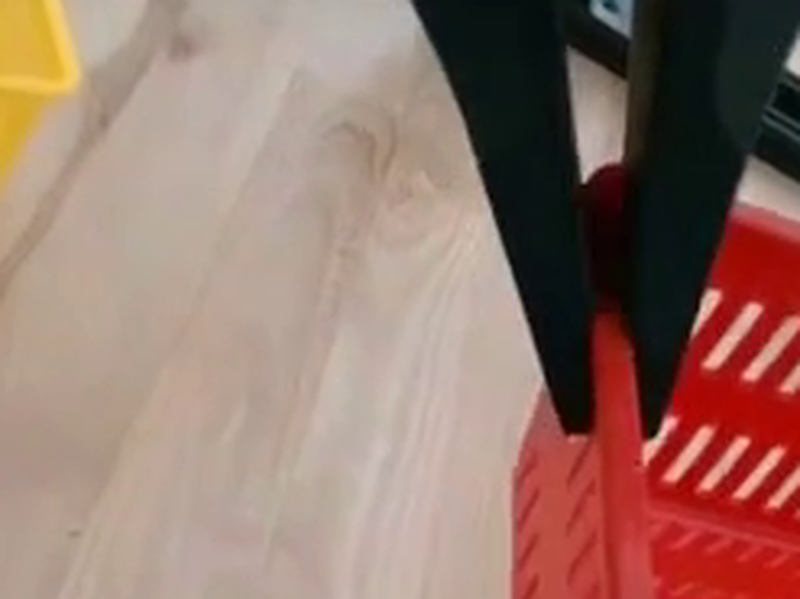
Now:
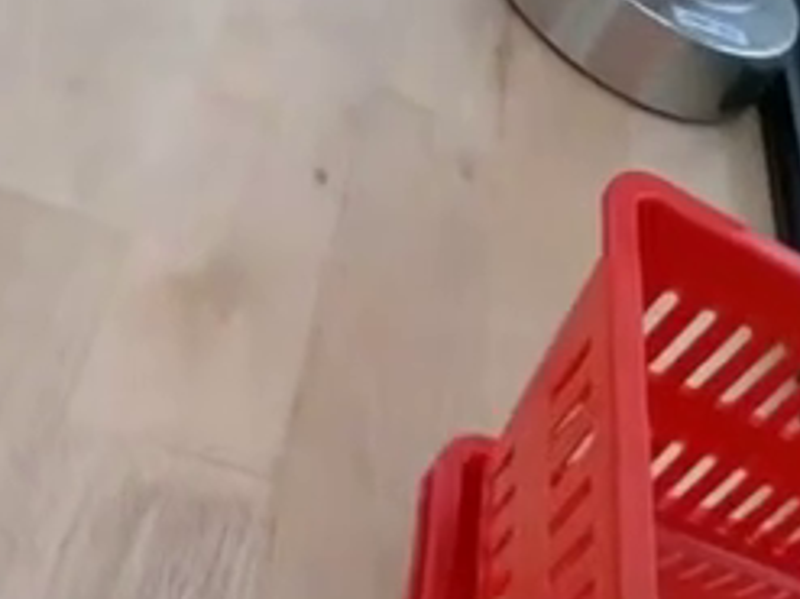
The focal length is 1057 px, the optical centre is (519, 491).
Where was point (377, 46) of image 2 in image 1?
out of view
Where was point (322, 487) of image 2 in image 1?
out of view
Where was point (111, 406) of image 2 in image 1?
out of view
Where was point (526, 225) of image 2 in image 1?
out of view
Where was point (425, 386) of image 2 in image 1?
out of view
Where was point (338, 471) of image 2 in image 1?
out of view
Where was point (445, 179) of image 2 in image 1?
out of view
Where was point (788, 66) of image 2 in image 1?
out of view
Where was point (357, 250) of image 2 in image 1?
out of view
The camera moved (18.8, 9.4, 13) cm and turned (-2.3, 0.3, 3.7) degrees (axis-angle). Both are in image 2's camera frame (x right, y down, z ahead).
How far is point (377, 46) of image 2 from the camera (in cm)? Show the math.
Match in image 1: out of view, so can't triangulate
Depth by eye ≈ 34.1 cm
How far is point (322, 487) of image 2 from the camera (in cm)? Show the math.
Match in image 1: out of view, so can't triangulate
Depth by eye ≈ 24.2 cm
